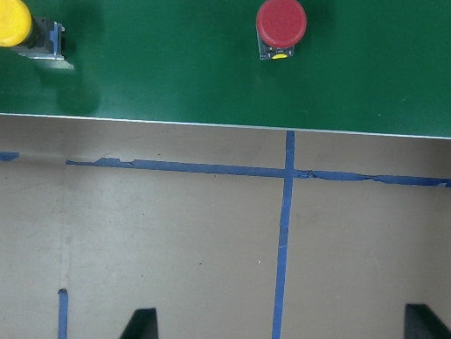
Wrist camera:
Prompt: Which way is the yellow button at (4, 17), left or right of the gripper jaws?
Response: left

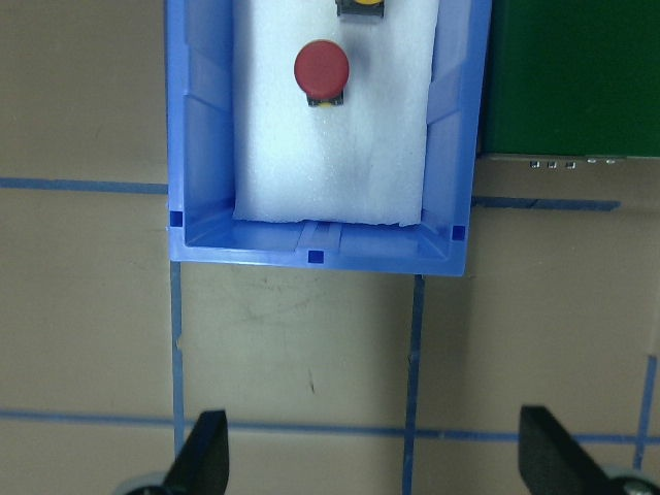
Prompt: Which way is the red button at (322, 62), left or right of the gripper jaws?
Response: left

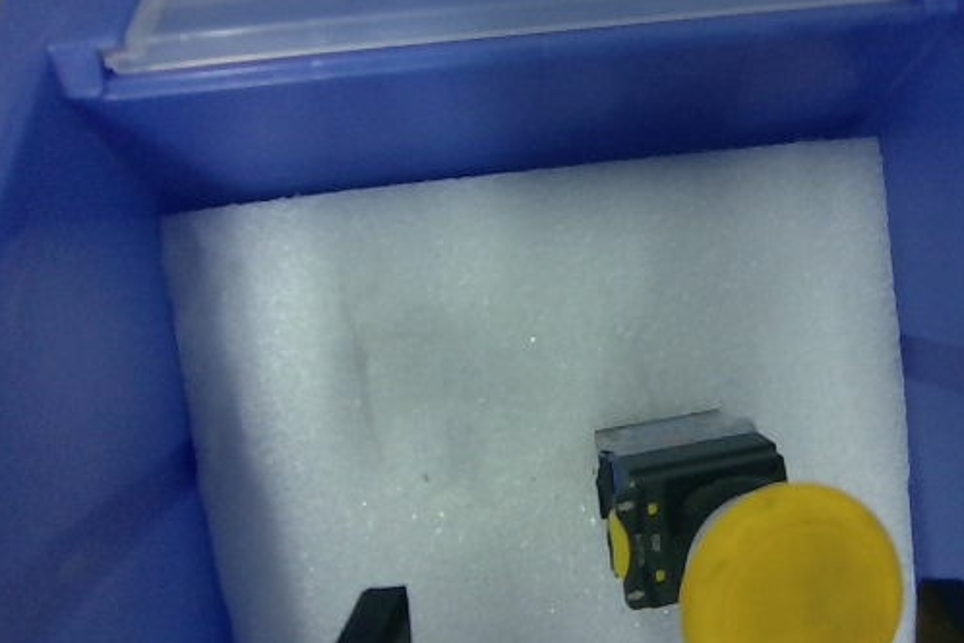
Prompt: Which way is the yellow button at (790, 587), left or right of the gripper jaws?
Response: right

